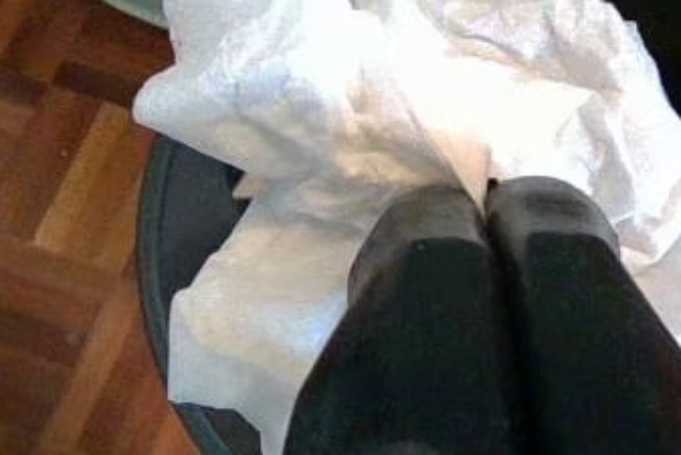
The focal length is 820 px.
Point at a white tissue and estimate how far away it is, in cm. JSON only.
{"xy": [346, 67], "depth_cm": 10.1}
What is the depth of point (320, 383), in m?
0.06
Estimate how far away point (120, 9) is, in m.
0.66
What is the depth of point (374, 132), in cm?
10.2
